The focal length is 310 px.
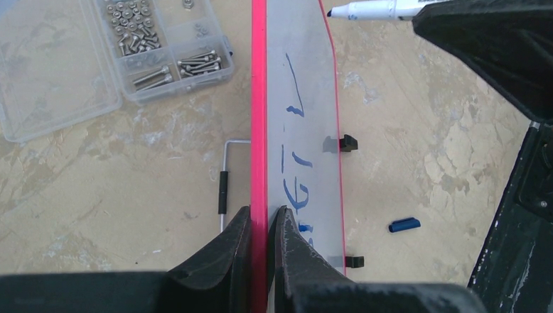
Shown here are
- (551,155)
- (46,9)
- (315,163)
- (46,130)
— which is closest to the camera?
(315,163)

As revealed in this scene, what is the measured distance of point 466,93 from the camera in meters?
0.467

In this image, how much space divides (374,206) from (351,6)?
314 mm

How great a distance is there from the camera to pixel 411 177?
0.424 m

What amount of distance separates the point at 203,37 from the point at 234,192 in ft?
0.700

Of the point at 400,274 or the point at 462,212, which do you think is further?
the point at 462,212

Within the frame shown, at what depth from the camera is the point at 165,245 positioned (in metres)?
0.360

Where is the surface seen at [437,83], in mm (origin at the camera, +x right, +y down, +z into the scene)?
(247, -112, 463)

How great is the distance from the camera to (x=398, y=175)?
0.421 metres

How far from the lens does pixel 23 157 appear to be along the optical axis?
14.11 inches

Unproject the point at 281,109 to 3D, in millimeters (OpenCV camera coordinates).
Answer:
(2, -24, 157)

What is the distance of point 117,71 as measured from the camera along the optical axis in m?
0.385

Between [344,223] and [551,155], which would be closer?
[344,223]

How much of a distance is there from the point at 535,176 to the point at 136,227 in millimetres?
563

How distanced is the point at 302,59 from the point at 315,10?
0.318 ft

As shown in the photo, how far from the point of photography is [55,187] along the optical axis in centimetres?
35.6

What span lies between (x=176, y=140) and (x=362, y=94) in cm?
26.5

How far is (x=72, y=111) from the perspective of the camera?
0.377 metres

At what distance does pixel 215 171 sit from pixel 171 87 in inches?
4.66

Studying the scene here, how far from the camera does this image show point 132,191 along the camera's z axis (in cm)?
36.8

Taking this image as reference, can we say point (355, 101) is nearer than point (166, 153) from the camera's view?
No

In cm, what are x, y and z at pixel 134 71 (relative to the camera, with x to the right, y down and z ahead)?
(-18.0, -10.8, 39.3)

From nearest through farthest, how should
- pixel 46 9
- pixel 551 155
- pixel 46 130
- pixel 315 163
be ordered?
pixel 315 163, pixel 46 130, pixel 46 9, pixel 551 155
